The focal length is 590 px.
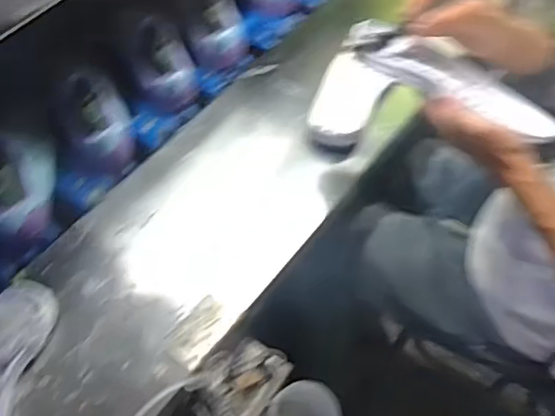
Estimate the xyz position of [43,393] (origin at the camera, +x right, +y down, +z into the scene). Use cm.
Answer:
(-24.4, 19.3, 59.1)

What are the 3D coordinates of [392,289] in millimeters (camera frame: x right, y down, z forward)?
(162, 116, 847)

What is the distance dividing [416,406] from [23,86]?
955 millimetres

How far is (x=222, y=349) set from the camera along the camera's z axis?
0.632 m

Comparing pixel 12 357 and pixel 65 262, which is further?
pixel 65 262

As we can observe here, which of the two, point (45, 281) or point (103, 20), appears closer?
point (45, 281)

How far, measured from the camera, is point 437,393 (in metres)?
1.204

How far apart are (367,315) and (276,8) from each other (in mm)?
686

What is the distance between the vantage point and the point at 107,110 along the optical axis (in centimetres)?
78.1

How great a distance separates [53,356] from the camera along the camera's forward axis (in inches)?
24.30

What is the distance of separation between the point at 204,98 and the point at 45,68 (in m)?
0.269

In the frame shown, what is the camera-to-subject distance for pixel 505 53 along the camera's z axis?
0.705 metres

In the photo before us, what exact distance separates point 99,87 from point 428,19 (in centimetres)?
42.5

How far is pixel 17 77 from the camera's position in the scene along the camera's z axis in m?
0.889

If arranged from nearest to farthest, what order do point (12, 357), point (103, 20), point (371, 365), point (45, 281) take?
point (12, 357)
point (45, 281)
point (103, 20)
point (371, 365)

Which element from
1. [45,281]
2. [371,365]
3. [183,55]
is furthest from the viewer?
[371,365]

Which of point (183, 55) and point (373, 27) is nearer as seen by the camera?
point (373, 27)

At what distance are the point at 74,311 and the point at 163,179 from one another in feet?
0.703

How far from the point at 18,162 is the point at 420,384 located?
90.1cm

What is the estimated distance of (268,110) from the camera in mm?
846

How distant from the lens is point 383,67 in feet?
2.236

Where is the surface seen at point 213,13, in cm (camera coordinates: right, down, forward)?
(-10.1, -30.1, 91.5)

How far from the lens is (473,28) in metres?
0.672
